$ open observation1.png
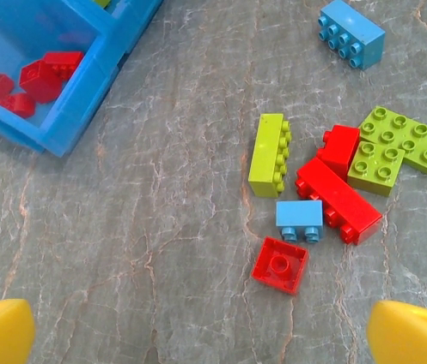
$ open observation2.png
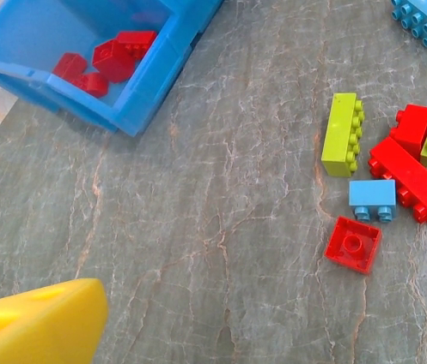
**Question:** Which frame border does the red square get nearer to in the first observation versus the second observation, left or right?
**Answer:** left

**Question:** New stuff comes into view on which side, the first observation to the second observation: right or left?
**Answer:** left

